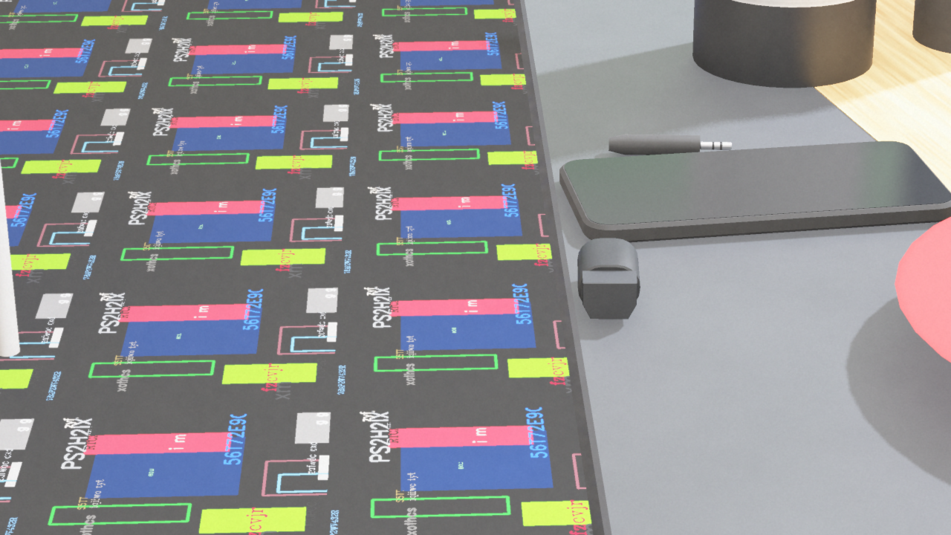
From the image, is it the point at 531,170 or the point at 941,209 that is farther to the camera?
the point at 531,170

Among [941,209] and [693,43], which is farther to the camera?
[693,43]

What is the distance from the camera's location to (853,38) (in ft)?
3.528

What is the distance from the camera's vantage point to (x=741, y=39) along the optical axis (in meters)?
1.072

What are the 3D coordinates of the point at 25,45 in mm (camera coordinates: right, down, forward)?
(-770, -380, 3875)

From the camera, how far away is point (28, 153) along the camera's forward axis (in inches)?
134.50

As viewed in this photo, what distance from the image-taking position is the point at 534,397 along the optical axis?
8.798ft

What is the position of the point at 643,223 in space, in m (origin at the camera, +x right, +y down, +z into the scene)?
(0.067, -0.018, 0.908)

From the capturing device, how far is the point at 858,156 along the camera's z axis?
97.2 cm

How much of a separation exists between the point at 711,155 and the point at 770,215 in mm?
67

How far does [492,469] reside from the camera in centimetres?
252.7

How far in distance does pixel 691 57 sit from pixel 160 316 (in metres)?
1.856

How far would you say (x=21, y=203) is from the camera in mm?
3239

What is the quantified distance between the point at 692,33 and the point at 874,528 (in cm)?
48.5

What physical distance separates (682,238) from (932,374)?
0.143 metres

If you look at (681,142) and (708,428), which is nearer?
(708,428)

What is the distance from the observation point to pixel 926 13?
1121 mm

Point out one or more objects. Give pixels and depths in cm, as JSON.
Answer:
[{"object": "plug", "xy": [608, 278], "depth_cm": 84.1}]
